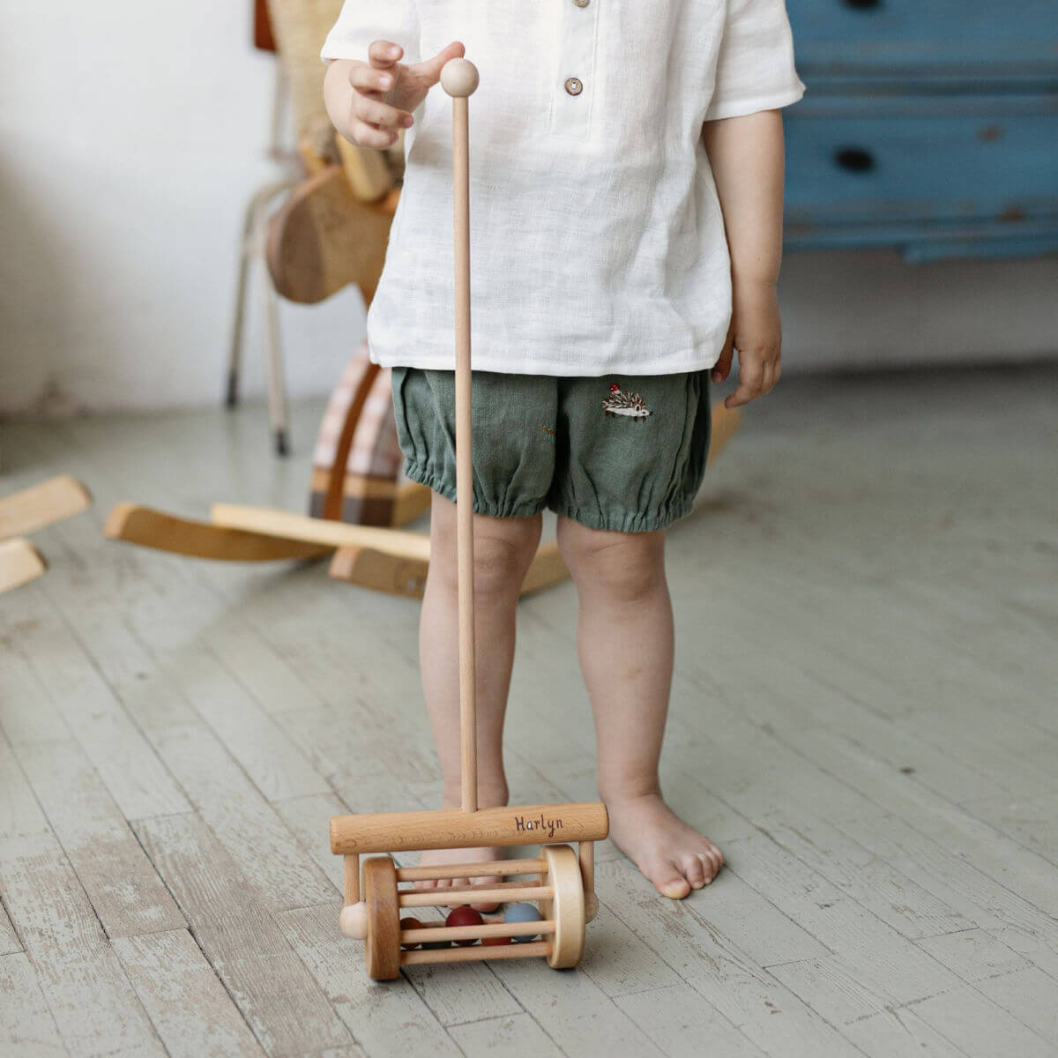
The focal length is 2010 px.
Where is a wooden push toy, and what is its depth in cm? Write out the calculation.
Position in the image: (470, 827)
Edge pixels: (464, 59), (470, 954)
Apparent size = √((470 − 464)² + (954 − 59)²) = 895 px
Actual size ≈ 54.6 cm
Depth = focal length × actual size ÷ apparent size = 2010 × 54.6 ÷ 895 = 122.6 cm
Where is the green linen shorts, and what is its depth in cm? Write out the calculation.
Position in the image: (562, 443)
Edge pixels: (398, 428), (705, 456)
Apparent size = √((705 − 398)² + (456 − 428)²) = 308 px
Actual size ≈ 20.5 cm
Depth = focal length × actual size ÷ apparent size = 2010 × 20.5 ÷ 308 = 133.8 cm
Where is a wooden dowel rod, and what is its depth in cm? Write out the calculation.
Position in the image: (462, 445)
Edge pixels: (457, 96), (467, 810)
Apparent size = √((467 − 457)² + (810 − 96)²) = 714 px
Actual size ≈ 43.5 cm
Depth = focal length × actual size ÷ apparent size = 2010 × 43.5 ÷ 714 = 122.5 cm
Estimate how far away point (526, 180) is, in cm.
127.5
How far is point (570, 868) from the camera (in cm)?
123.8
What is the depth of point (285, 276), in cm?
178.8
